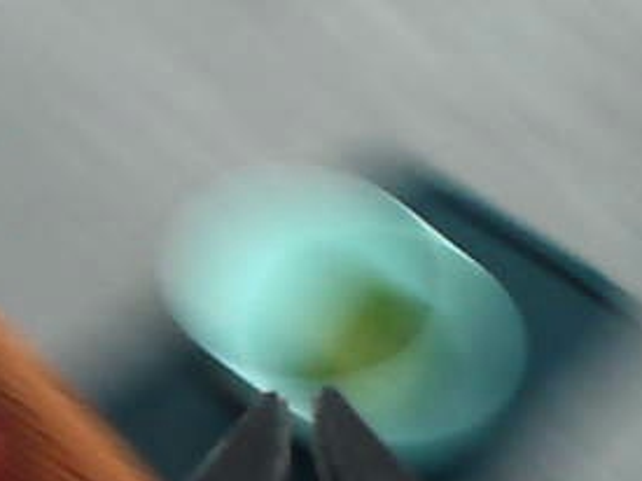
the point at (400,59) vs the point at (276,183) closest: the point at (276,183)
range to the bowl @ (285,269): 546 millimetres
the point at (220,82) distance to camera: 682 millimetres
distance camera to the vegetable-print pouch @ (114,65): no vegetable-print pouch in this image
